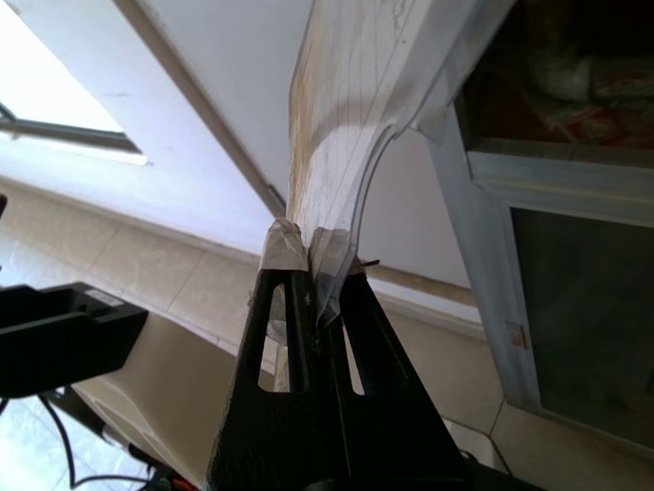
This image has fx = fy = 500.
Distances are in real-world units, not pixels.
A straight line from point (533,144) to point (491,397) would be 1.0 m long.
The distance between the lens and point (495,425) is 1.3 m.
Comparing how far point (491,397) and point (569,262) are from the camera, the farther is point (491,397).
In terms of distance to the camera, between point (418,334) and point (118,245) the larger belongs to point (118,245).
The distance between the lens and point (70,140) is 1.8 m.
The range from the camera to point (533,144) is 0.5 m.
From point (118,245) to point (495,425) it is 1.8 m.
